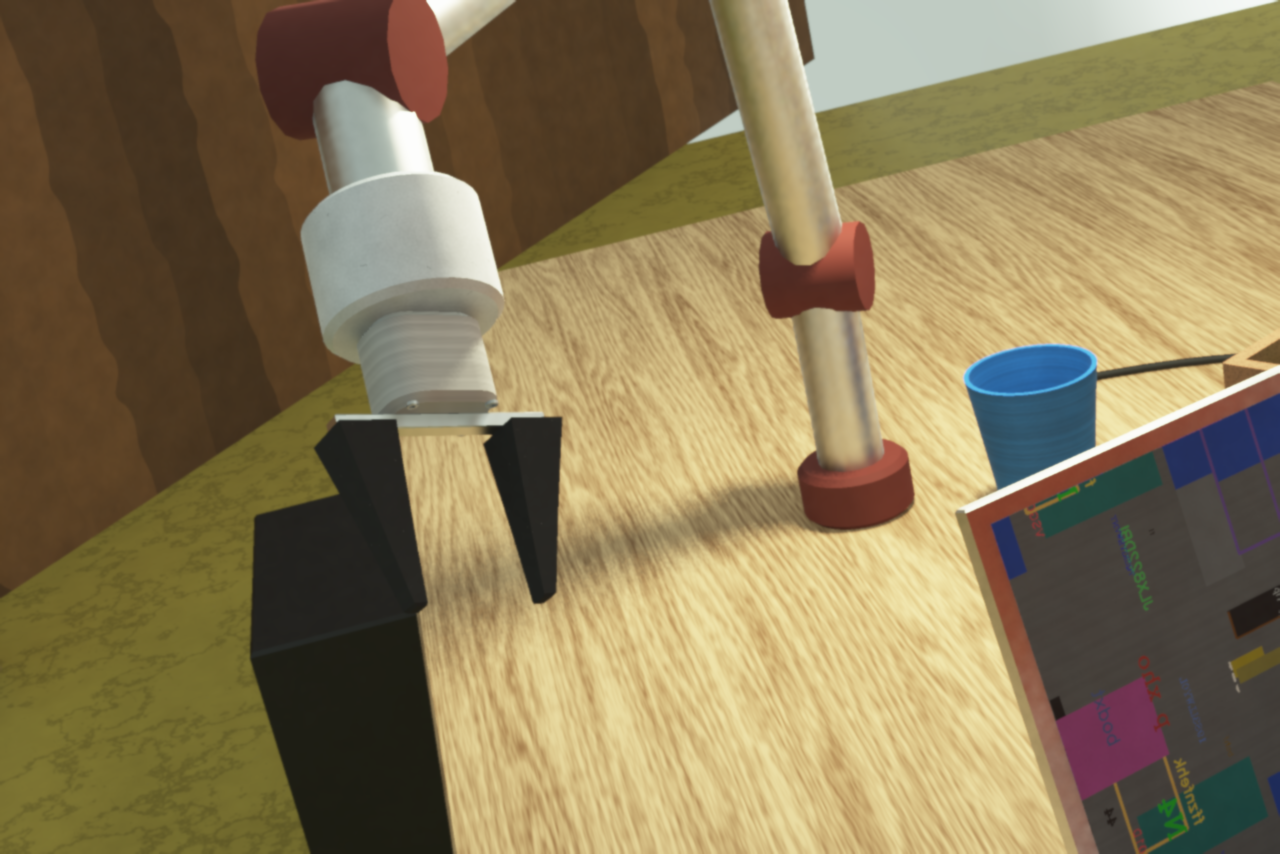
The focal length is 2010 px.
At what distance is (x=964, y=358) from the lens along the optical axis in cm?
149.2

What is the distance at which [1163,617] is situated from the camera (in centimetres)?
81.0

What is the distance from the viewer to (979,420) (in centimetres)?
120.5

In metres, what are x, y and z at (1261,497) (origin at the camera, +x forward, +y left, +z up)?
(0.832, -0.257, -0.029)

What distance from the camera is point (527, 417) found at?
769mm

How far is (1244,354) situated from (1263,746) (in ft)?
1.019

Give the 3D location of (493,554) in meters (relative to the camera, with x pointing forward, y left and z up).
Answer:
(1.336, 0.097, -0.085)

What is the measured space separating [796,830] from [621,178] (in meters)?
4.461

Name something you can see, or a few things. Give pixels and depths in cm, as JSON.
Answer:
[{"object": "cup", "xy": [1036, 417], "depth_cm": 117.5}]

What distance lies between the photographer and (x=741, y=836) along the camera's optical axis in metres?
0.967

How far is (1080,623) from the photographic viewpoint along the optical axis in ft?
2.605

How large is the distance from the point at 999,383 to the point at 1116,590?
0.449 m

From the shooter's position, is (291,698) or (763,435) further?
(291,698)

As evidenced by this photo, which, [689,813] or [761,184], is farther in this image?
[761,184]

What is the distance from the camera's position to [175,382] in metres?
3.914

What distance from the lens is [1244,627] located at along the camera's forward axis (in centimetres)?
82.6

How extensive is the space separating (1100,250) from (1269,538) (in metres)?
0.853
